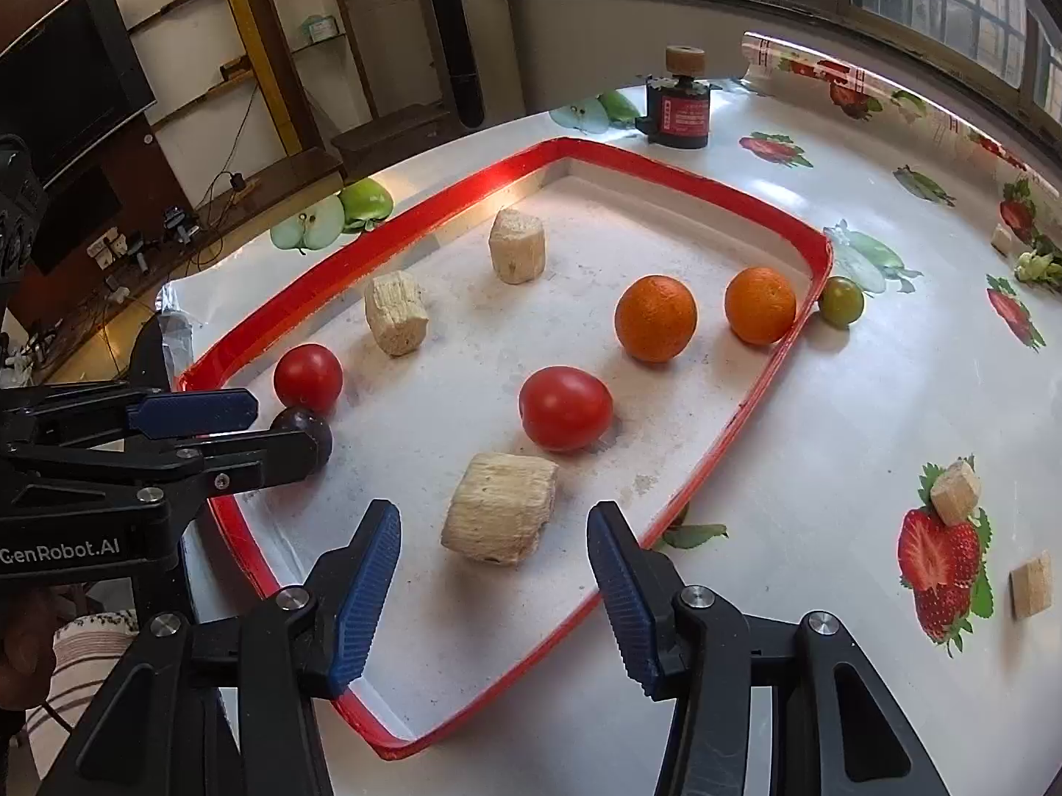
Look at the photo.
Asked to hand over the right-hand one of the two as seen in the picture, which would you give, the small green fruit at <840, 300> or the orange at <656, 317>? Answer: the small green fruit
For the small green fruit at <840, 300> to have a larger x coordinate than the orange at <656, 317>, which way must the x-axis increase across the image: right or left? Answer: right
